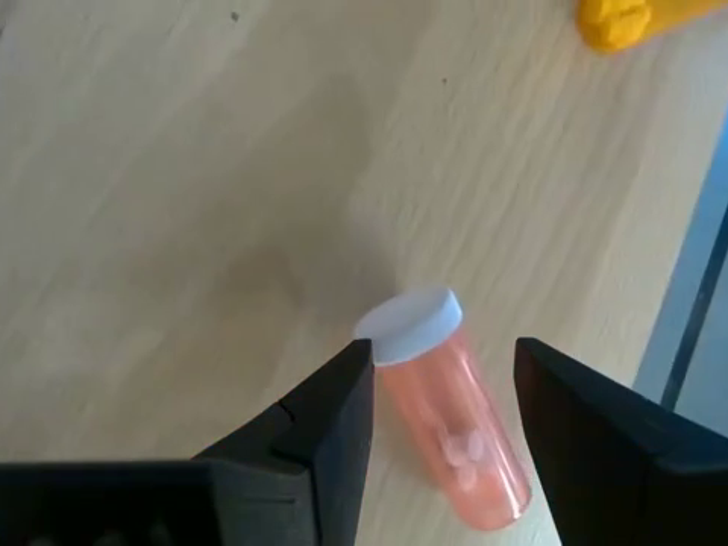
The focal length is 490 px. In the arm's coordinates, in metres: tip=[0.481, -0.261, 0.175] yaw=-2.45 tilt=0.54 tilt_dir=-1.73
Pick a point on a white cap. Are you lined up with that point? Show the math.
White cap: at (414, 320)
Going straight down, the gripper lands at: (435, 351)
Error right in the picture ≈ -0.004 m
Error up in the picture ≈ 0.007 m
Picture right, in the arm's axes = (cos(yaw), sin(yaw)) = (cos(-2.45), sin(-2.45)) = (-0.770, -0.638)
Picture up, in the arm's axes = (-sin(yaw), cos(yaw)) = (0.638, -0.770)
Move = error right * picture right + error up * picture up = -0.004 * (-0.770, -0.638) + 0.007 * (0.638, -0.770) = (0.008, -0.003) m
Goal = tip + move = (0.481, -0.261) + (0.008, -0.003) = (0.489, -0.264) m
Distance to move = sqrt(0.008^2 + (-0.003)^2) = 0.009 m
Lined up (within 0.02 m)? 0.009 < 0.02, so yes
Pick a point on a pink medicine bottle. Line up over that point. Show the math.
Pink medicine bottle: at (428, 373)
Going straight down, the gripper lands at: (435, 351)
Error right in the picture ≈ 0.002 m
Error up in the picture ≈ -0.007 m
Picture right, in the arm's axes = (cos(yaw), sin(yaw)) = (cos(-2.45), sin(-2.45)) = (-0.770, -0.638)
Picture up, in the arm's axes = (-sin(yaw), cos(yaw)) = (0.638, -0.770)
Move = error right * picture right + error up * picture up = 0.002 * (-0.770, -0.638) + (-0.007) * (0.638, -0.770) = (-0.006, 0.004) m
Goal = tip + move = (0.481, -0.261) + (-0.006, 0.004) = (0.475, -0.257) m
Distance to move = sqrt((-0.006)^2 + 0.004^2) = 0.007 m
Lined up already (within 0.02 m)? 0.007 < 0.02, so yes
